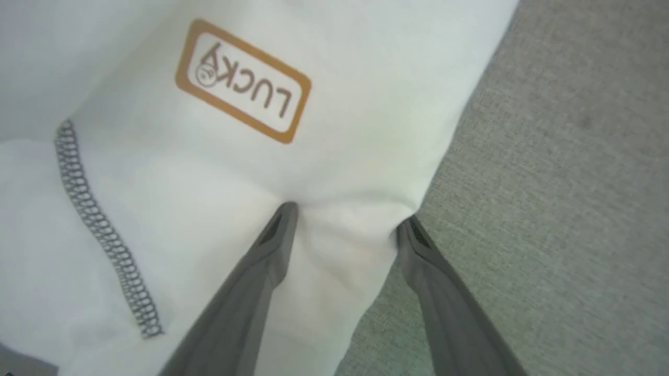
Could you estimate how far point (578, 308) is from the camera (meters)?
Somewhere near 0.086 meters.

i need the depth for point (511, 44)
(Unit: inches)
Depth: 3.5 inches.

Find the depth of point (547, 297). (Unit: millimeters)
It's roughly 87 millimeters from the lens.

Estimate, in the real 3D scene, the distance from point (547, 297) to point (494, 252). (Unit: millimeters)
It comes to 24 millimeters.

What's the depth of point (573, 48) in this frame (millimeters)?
89 millimeters.

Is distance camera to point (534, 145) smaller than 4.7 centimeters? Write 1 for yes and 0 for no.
0

